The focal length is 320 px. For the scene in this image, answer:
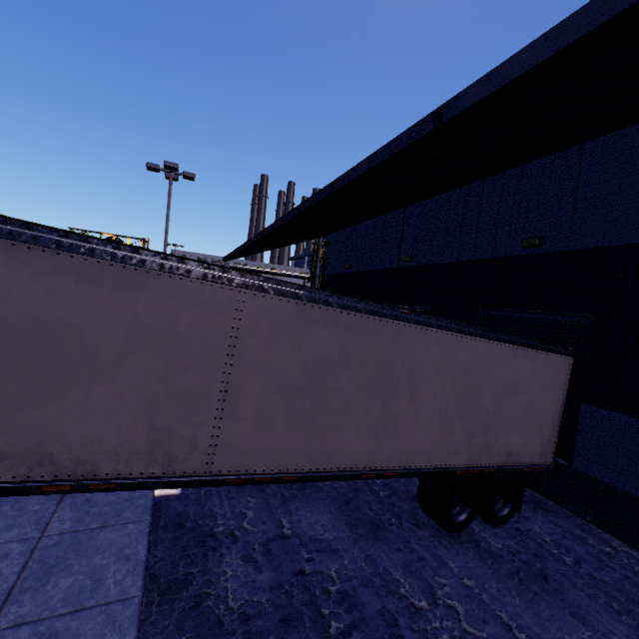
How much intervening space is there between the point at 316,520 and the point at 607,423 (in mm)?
6374

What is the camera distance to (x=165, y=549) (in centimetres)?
473

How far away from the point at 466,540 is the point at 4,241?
8.32 meters

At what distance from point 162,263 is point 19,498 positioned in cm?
433

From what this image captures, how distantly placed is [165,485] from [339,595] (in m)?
2.87

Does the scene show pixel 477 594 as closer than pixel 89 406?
No

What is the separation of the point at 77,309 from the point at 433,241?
1111 centimetres

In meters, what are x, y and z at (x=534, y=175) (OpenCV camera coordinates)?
(5.76, -3.86, 8.55)

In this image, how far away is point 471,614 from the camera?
4.50m

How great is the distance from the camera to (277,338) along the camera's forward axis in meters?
4.41

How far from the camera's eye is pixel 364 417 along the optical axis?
201 inches

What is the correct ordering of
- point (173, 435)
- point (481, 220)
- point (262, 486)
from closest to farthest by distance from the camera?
1. point (173, 435)
2. point (262, 486)
3. point (481, 220)

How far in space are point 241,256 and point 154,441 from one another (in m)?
14.6

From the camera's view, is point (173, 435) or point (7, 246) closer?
point (7, 246)

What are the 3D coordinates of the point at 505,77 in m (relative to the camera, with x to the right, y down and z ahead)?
(1.52, -1.98, 2.61)

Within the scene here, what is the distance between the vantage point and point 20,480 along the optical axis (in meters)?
3.39

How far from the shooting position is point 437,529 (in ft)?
20.7

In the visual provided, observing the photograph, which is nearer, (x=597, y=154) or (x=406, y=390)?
(x=406, y=390)

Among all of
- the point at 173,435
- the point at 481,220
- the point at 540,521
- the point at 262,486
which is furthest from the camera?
the point at 481,220

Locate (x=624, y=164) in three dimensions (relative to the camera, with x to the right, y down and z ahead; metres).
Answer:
(6.50, -3.31, 6.80)

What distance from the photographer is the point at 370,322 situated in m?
5.00

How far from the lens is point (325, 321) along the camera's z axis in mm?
4684

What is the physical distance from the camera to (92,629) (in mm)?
3062
